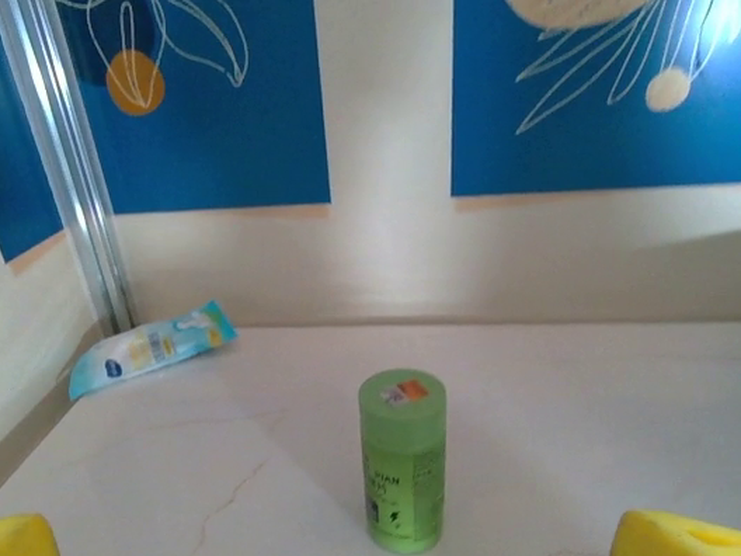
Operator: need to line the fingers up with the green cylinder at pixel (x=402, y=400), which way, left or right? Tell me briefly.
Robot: My answer: right.
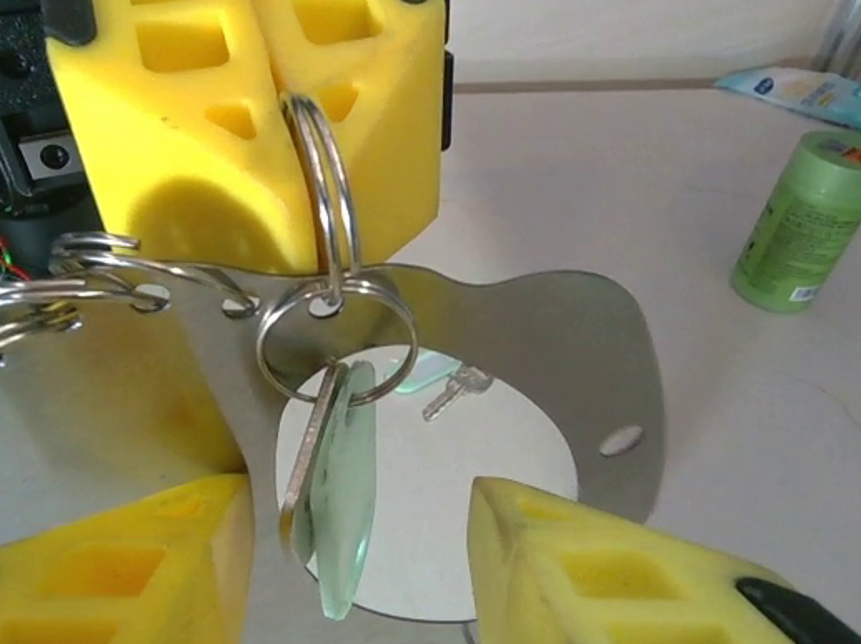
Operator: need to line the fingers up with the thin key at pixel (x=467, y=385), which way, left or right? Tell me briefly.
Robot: My answer: right.
